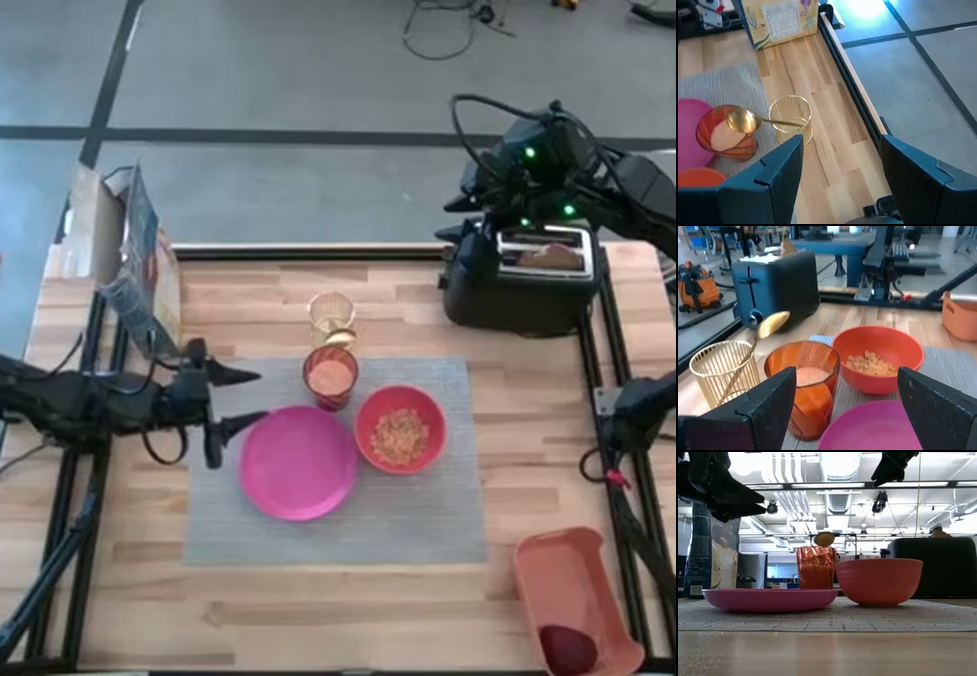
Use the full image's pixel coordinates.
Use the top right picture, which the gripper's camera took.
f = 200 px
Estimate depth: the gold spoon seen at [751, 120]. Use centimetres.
31.7 centimetres.
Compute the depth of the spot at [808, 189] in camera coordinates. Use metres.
0.414 metres.
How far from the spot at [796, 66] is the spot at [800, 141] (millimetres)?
502 millimetres.
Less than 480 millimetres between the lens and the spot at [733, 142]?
Yes.
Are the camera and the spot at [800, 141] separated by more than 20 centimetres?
No.
